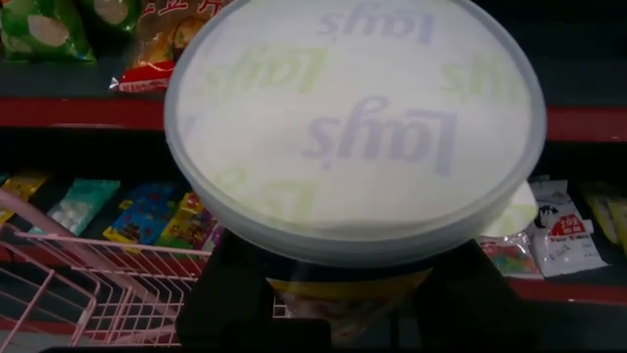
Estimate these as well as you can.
Q1. Checking: how far is the spot at 31,22 from the spot at 125,198? In cm, please.
A1. 44.1cm.

Q2. In terms of depth, which comes first from the camera: the spot at 610,85 or the spot at 145,207?
A2. The spot at 610,85.

Q3. Tell me the distance between the spot at 614,243 and the spot at 168,217. In cm, please.
A3. 101.7cm.

Q4. Okay, how far behind the spot at 31,22 does the spot at 614,243 sit? In cm, please.
A4. 20.1cm.

Q5. Find the distance between the spot at 155,70 and the camera. In cm, please.
A5. 42.3cm.

Q6. The spot at 125,198 — depth? In cm, please.
A6. 82.3cm.

Q7. How far from the camera would you say the spot at 168,217 is? In cm, please.
A7. 77.2cm.

Q8. Report the point-to-point distance between the spot at 145,207 and the spot at 155,70. In cm, please.
A8. 46.8cm.

